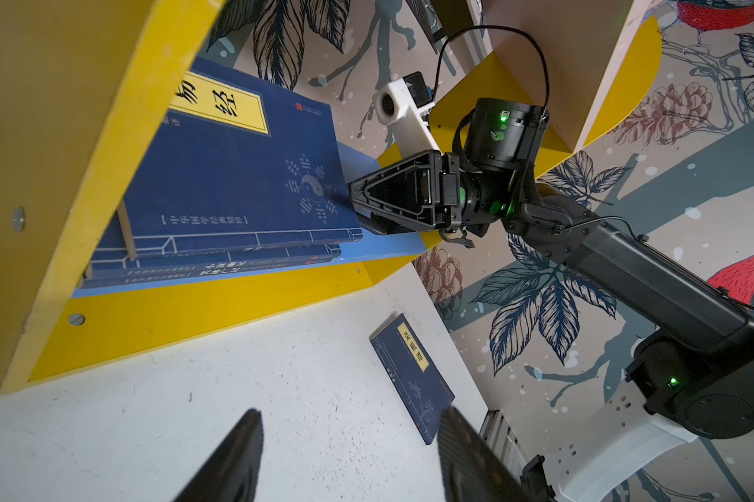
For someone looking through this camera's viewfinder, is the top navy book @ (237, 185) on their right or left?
left
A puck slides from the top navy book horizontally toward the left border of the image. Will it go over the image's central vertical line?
no
